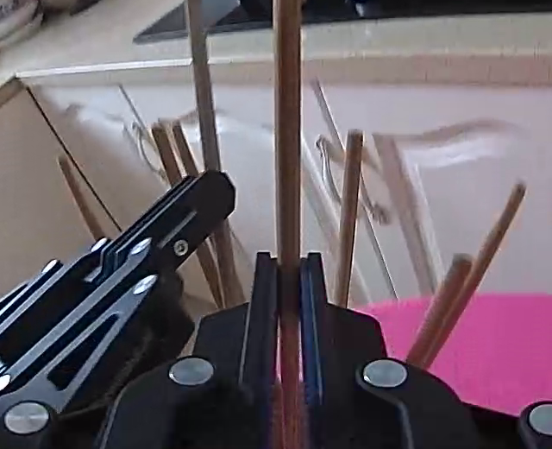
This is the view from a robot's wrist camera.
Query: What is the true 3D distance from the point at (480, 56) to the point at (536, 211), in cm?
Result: About 20.5 cm.
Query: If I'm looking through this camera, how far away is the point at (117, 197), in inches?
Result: About 47.7 in.
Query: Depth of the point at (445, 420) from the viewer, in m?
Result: About 0.072 m.
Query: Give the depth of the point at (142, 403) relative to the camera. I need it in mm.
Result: About 77 mm.
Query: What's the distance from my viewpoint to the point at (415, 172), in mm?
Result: About 608 mm.
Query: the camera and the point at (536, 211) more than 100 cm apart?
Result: No.
